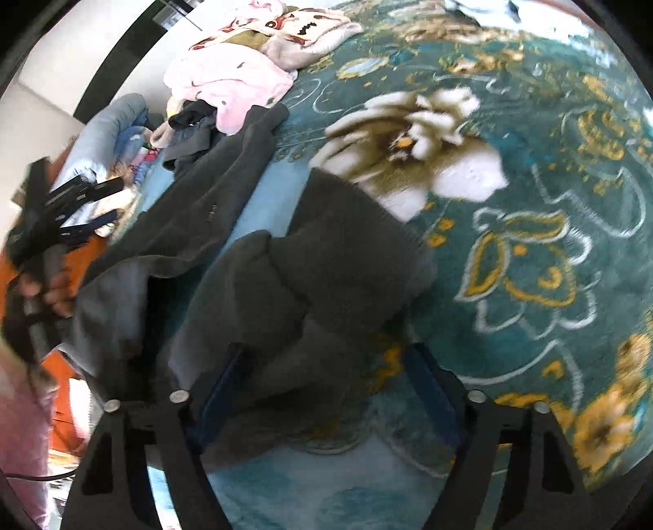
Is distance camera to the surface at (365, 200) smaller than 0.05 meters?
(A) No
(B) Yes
(A)
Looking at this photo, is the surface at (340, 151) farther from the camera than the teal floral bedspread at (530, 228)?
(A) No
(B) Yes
(B)
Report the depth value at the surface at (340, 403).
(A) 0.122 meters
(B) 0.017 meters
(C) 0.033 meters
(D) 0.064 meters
(A)
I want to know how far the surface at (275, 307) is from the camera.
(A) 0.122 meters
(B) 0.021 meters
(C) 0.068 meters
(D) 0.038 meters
(A)
